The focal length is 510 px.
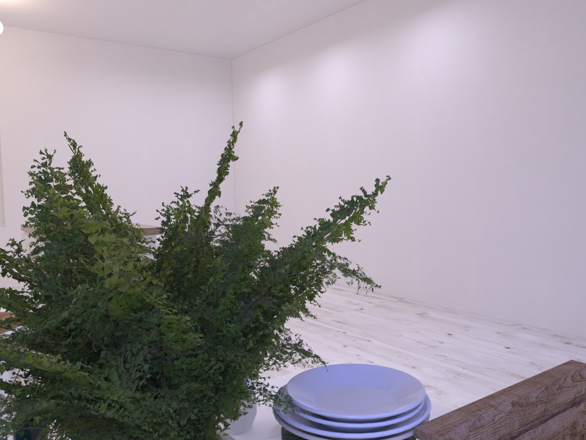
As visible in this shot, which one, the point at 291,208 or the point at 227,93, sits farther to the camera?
the point at 227,93

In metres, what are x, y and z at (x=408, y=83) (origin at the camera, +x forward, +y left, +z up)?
(4.66, -1.06, 1.25)

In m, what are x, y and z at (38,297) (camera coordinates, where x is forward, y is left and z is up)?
(0.50, 0.25, -0.08)

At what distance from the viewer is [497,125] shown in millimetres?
3968

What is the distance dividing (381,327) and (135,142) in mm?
4205

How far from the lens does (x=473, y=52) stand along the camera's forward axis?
4.10m

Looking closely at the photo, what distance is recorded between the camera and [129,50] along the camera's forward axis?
21.1 ft

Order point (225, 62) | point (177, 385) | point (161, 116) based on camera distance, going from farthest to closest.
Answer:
point (225, 62) > point (161, 116) > point (177, 385)

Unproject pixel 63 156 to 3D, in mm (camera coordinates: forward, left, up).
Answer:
(6039, 2734, 753)

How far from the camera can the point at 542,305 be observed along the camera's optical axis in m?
3.75

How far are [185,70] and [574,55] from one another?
4896 millimetres

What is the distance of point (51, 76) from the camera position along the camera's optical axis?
19.5ft

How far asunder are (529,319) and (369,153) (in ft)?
7.14

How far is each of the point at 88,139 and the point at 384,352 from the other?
4.63m

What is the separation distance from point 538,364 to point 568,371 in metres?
2.77

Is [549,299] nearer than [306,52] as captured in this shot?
Yes

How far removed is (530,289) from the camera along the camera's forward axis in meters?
3.81

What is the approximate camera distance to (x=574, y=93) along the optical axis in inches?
137

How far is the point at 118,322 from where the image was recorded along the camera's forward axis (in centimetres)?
41

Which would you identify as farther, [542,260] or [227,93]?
[227,93]

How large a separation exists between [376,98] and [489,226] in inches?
68.2

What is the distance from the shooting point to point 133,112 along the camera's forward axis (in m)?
6.50

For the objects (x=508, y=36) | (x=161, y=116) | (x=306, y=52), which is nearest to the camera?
(x=508, y=36)
